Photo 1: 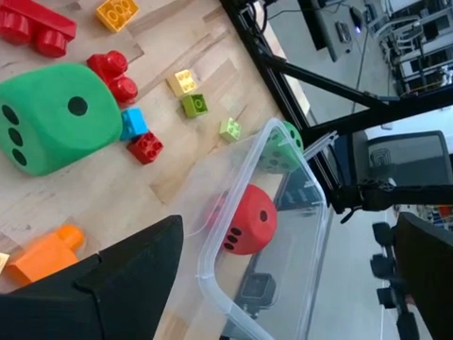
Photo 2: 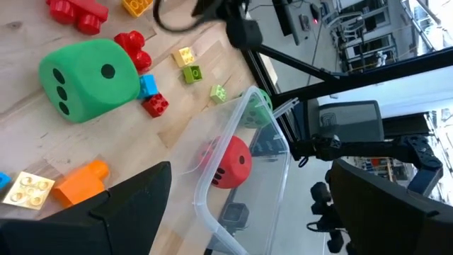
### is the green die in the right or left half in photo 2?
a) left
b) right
a

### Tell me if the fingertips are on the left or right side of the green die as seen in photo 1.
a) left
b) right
b

